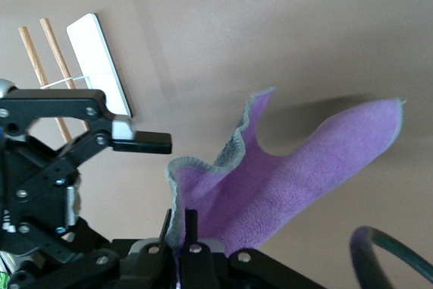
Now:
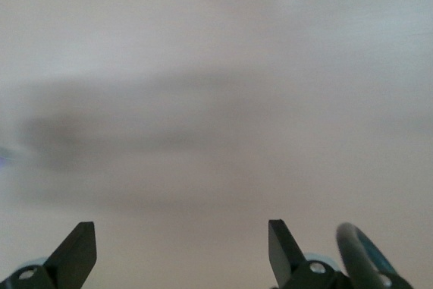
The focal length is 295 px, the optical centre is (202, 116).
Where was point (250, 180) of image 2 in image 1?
out of view
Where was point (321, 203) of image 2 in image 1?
out of view
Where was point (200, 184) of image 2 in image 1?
out of view
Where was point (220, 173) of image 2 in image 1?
out of view
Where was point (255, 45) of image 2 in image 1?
out of view
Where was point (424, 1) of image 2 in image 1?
out of view
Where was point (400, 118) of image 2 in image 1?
out of view
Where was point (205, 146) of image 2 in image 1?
out of view
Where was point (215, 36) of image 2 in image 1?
out of view
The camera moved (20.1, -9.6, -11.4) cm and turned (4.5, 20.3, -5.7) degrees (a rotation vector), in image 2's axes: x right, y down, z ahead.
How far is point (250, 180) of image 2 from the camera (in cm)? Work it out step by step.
Match in image 1: out of view, so can't triangulate
Estimated depth ≈ 48.6 cm
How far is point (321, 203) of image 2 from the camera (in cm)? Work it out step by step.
Match in image 1: out of view, so can't triangulate
Estimated depth ≈ 46.2 cm
